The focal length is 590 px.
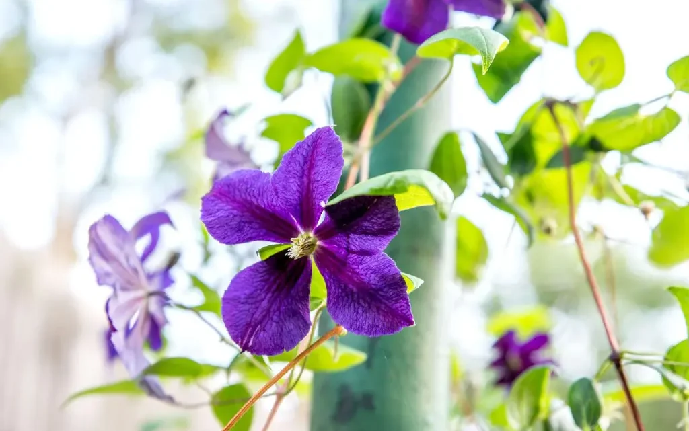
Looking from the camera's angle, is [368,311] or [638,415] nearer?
[368,311]

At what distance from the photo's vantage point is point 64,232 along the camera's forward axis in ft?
13.4

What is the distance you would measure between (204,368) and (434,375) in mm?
146

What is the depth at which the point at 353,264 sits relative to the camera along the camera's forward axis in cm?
24

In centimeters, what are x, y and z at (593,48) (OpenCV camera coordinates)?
(19, -13, 45)

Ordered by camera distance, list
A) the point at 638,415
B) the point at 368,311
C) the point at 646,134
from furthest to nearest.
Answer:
1. the point at 646,134
2. the point at 638,415
3. the point at 368,311

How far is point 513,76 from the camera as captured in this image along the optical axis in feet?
1.25

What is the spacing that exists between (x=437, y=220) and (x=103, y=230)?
20 cm

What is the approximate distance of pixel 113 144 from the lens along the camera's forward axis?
15.0 ft

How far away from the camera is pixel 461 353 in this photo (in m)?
0.65

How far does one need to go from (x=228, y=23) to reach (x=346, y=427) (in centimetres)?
509

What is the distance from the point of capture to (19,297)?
2.73 m

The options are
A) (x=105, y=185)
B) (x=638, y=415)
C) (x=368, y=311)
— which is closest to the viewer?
(x=368, y=311)

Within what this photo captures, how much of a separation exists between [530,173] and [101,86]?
511 cm

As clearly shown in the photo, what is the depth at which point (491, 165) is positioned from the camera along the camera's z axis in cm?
38

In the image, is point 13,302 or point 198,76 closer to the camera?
point 198,76

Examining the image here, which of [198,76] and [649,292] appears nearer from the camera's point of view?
[198,76]

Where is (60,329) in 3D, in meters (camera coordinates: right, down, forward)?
(-1.37, 0.55, 2.83)

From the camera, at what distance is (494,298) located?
3.80ft

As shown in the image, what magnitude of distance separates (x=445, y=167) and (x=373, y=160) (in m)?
0.05

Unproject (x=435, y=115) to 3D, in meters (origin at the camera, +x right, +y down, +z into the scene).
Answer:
(0.07, -0.07, 0.43)

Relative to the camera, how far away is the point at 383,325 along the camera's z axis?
0.22 meters

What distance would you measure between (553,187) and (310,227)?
30cm
